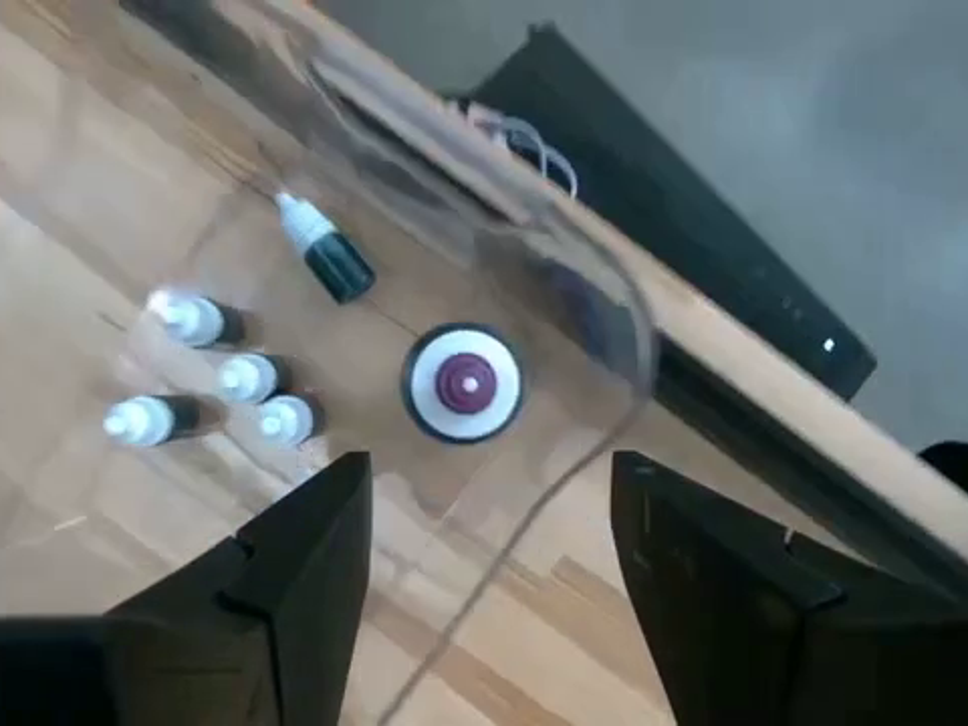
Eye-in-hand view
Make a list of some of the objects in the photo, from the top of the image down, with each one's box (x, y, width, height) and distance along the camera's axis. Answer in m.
1. small dropper bottle: [274, 192, 101, 113]; 0.244 m
2. white round object: [147, 290, 79, 57]; 0.218 m
3. white round object: [407, 329, 115, 113]; 0.161 m
4. white round object: [218, 353, 60, 50]; 0.220 m
5. white round object: [103, 395, 72, 53]; 0.220 m
6. white round object: [258, 395, 57, 53]; 0.219 m

